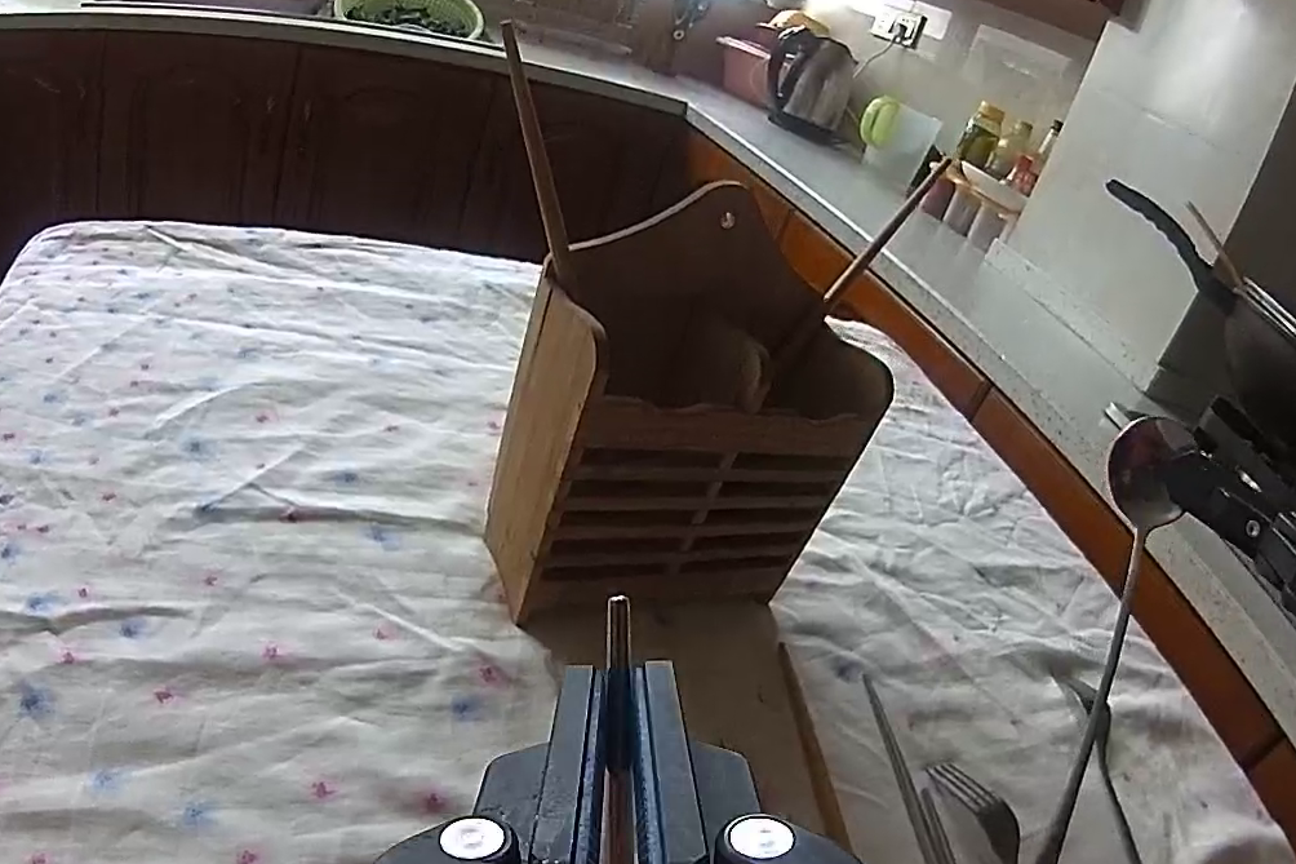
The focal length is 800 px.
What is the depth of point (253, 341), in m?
0.441
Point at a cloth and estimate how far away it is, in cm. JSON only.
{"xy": [163, 623], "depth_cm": 27.6}
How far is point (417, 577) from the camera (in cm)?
34.2
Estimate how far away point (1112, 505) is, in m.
0.592
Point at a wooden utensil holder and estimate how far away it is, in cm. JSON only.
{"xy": [643, 477], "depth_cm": 30.9}
